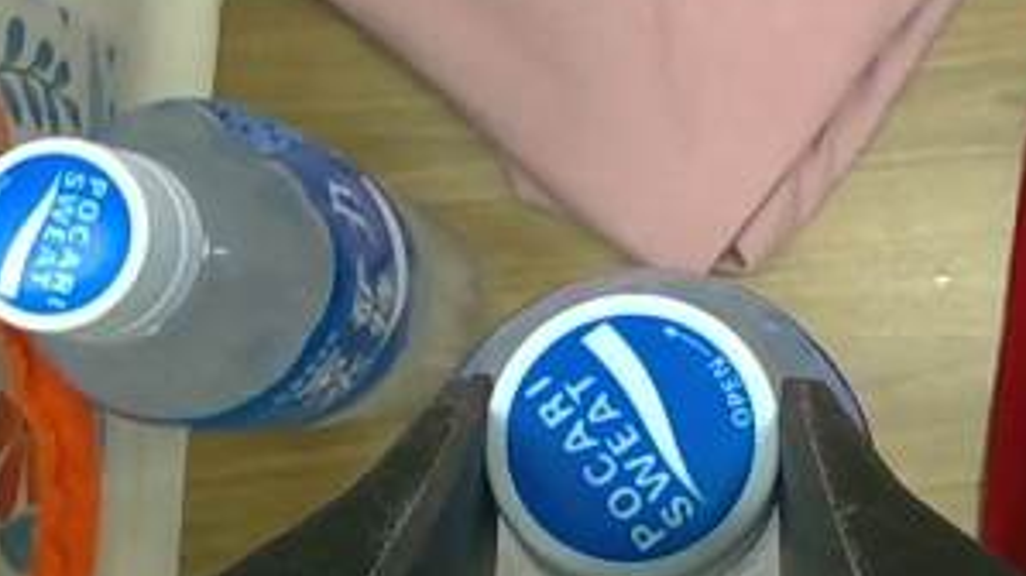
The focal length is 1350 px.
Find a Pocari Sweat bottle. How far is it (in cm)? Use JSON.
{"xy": [217, 276], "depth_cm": 22.7}
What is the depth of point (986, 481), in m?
0.393
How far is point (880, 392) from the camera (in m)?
0.398
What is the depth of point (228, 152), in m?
0.241
